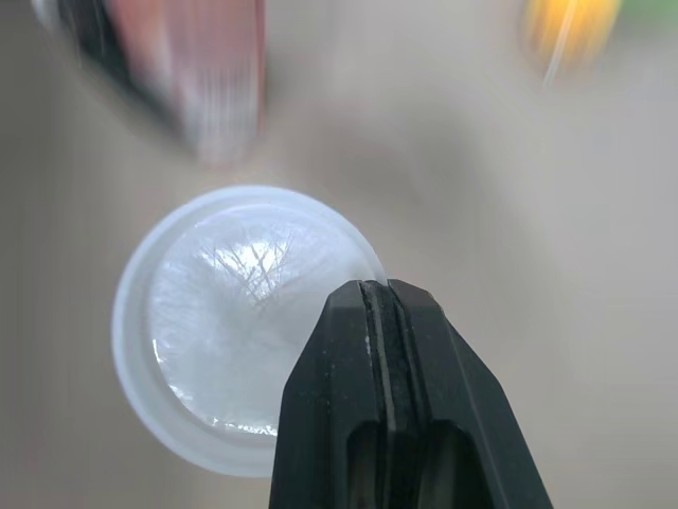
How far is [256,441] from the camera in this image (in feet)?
0.323

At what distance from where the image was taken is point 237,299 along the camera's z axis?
105mm

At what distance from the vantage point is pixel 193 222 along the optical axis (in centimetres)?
10.3

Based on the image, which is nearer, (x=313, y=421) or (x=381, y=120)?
(x=313, y=421)

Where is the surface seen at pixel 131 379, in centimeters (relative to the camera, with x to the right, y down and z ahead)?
(-4.7, 2.8, 9.2)

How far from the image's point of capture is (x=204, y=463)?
9.4 centimetres

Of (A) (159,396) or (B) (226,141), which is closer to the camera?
(A) (159,396)

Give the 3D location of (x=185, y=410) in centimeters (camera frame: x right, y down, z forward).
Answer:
(-3.6, 3.6, 9.6)

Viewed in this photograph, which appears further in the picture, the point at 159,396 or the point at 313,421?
the point at 159,396

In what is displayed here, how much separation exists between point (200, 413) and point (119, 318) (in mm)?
29

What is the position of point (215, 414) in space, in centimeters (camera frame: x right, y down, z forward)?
(-3.0, 3.8, 9.8)

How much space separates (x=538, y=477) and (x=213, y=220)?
0.281ft

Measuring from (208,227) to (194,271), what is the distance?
0.012m

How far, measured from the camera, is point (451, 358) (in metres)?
0.065

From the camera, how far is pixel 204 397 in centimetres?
9.9

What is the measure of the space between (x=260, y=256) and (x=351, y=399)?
2.24 inches

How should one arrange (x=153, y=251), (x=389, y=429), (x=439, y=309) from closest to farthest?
(x=389, y=429)
(x=439, y=309)
(x=153, y=251)

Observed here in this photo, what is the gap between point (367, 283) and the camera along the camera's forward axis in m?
0.099

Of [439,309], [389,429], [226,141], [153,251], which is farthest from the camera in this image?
[226,141]

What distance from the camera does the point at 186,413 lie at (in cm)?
9.6

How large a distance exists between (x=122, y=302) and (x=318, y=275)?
4.7cm

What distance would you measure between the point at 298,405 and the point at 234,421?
47 millimetres

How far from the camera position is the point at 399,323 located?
7.3 cm
